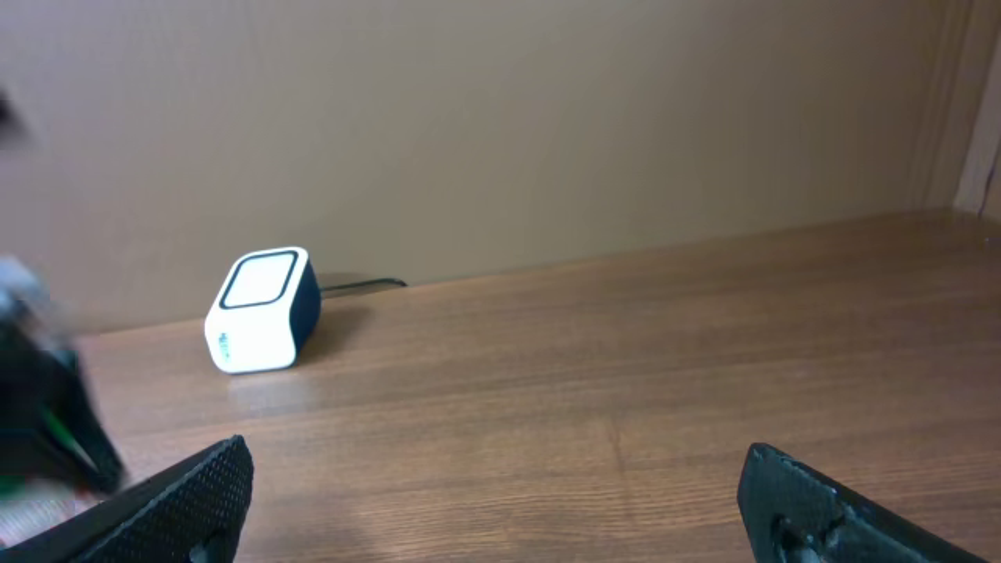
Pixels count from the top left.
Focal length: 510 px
Tell me the distance from the camera to the scanner. [centimeters]
Answer: 49.6 centimetres
Give me the width of the scanner, please. [centimeters]
Answer: 10.0 centimetres
How long does the scanner measure from end to end (centimeters)?
Answer: 14.5 centimetres
